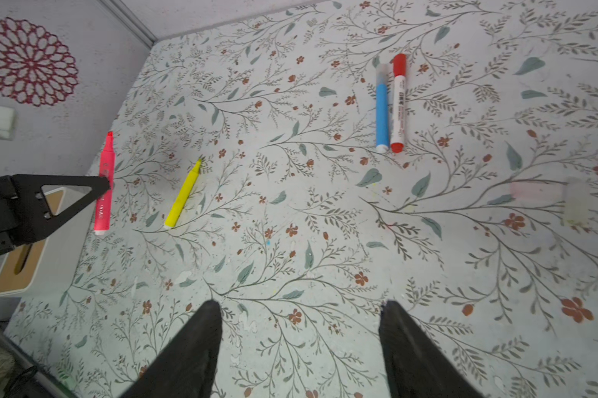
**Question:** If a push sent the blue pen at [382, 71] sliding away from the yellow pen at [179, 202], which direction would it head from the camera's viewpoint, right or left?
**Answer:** right

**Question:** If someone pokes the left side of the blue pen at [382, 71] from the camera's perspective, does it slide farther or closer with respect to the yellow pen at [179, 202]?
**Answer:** farther

